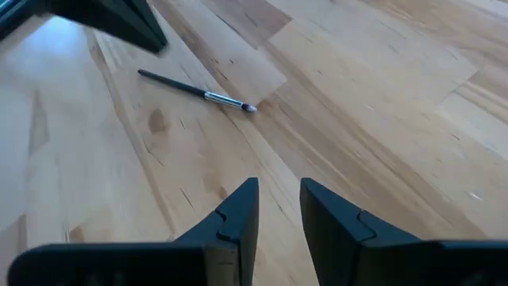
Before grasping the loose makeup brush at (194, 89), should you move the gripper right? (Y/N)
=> N
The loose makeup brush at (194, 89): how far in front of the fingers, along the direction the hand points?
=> 13.6 centimetres
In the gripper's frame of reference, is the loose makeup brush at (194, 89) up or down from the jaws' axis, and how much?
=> up 2.0 centimetres
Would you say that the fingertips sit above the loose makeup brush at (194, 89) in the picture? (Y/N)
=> N
